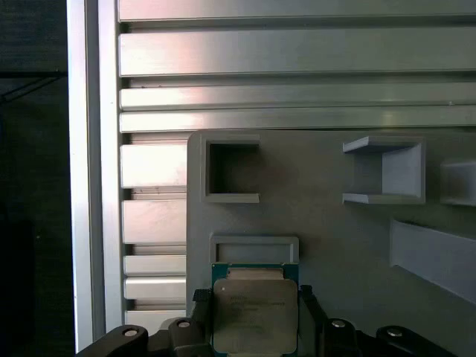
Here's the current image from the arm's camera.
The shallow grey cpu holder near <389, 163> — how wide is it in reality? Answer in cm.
4.6 cm
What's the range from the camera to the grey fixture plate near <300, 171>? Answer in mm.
204 mm
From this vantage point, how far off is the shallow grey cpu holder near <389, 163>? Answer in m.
0.195 m
